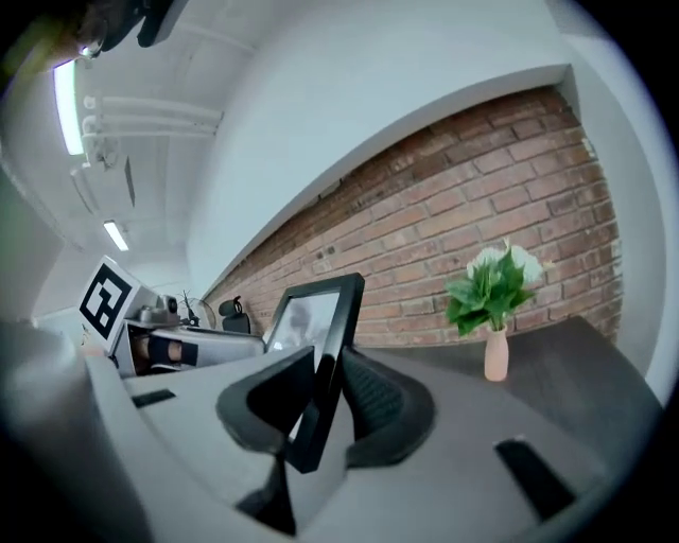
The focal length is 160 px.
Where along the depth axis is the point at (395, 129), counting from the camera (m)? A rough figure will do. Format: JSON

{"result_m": 0.34}

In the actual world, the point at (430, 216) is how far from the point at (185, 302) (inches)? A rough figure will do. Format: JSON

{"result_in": 166}

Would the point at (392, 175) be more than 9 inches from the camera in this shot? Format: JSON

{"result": true}

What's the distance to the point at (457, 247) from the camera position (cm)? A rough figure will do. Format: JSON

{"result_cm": 40}

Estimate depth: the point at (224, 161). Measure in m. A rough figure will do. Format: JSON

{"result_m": 0.99}

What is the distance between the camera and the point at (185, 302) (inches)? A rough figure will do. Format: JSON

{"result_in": 107}

